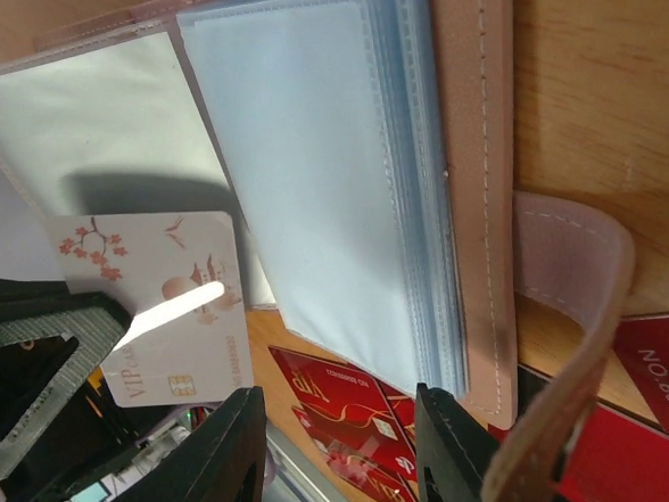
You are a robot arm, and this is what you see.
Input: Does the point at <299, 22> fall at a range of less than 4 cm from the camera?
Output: no
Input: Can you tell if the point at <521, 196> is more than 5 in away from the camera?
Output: no
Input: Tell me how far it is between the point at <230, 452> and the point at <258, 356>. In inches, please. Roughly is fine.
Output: 7 in
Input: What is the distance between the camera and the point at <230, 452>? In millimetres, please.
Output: 70 mm
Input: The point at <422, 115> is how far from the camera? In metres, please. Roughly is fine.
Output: 0.08 m
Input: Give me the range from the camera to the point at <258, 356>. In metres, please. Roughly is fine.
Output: 0.25 m
